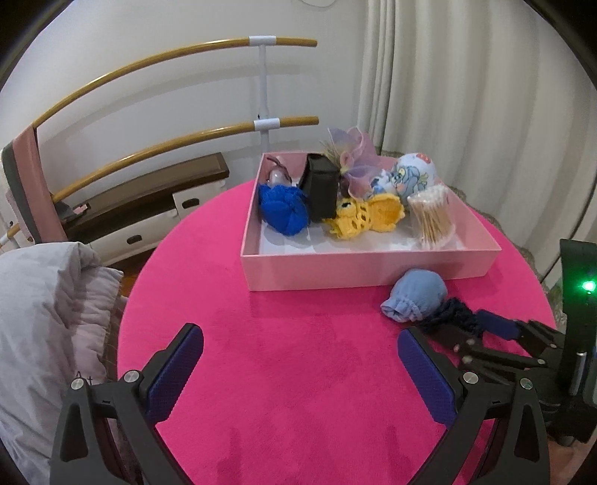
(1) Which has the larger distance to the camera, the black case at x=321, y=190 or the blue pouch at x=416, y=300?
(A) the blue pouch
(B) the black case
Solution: B
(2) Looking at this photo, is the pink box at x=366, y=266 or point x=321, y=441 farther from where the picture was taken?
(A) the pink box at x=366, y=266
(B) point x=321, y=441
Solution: A
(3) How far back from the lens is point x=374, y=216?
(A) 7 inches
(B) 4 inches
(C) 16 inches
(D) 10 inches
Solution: D
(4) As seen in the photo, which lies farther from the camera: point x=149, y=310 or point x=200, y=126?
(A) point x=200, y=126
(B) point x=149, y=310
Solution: A
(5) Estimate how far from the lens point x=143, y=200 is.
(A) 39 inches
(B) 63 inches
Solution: A
